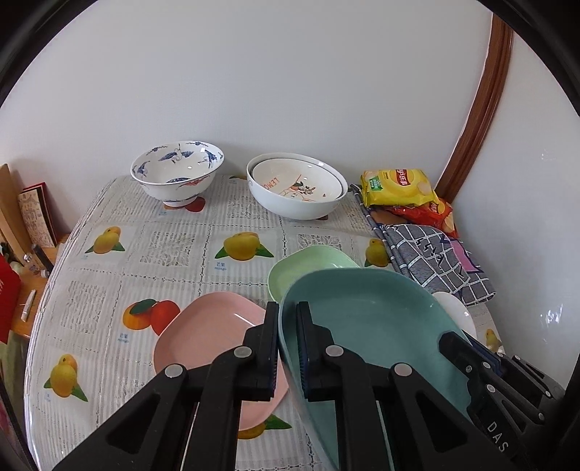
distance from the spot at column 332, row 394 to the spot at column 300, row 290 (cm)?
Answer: 7.3 cm
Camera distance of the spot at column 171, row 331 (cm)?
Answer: 21.2 cm
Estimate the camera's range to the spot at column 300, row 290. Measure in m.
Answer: 0.133 m
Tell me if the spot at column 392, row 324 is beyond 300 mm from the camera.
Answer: nope
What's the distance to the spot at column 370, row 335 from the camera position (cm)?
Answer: 14.2 cm
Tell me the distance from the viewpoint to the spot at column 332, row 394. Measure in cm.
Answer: 6.5 cm
